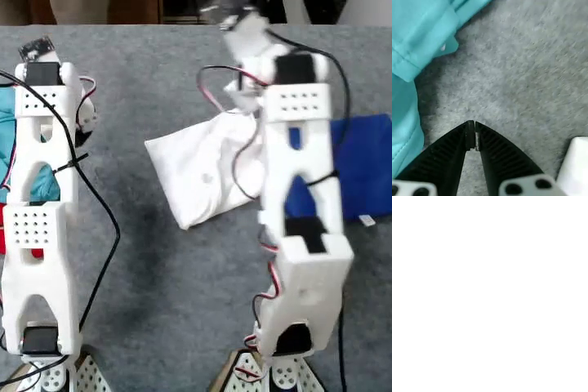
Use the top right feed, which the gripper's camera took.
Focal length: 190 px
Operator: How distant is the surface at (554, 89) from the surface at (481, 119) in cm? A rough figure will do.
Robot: Roughly 7 centimeters
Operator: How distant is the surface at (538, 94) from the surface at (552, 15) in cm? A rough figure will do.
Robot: Roughly 6 centimeters
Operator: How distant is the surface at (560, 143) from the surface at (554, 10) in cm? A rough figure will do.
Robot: Roughly 12 centimeters
